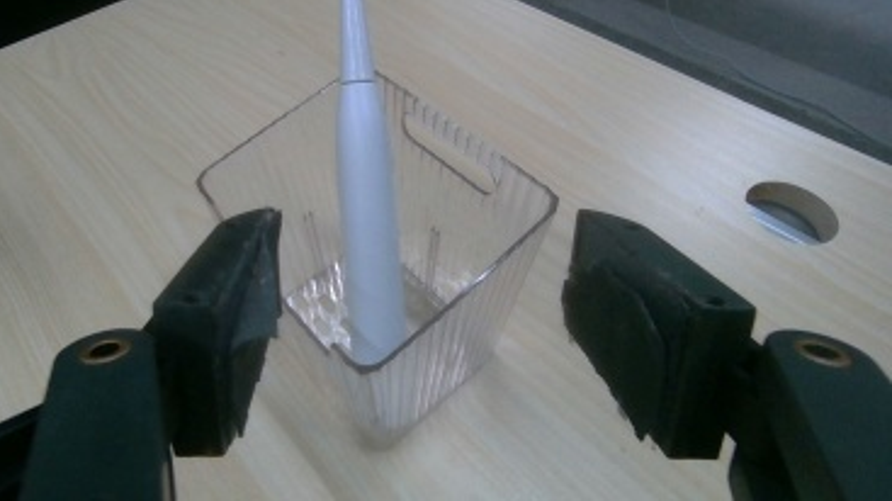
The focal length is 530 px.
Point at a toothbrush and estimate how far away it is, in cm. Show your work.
Pixel: (375, 295)
Edge pixels: (337, 142), (388, 138)
Size in the image = sqrt((388 - 337)^2 + (142 - 138)^2) = 51 px
Real size ≈ 2.1 cm
Distance from the camera = focal length * real size / size in the image = 530 * 2.1 / 51 = 21.8 cm
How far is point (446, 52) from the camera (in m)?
0.435
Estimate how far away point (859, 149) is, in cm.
118.4
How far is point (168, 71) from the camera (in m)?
0.433
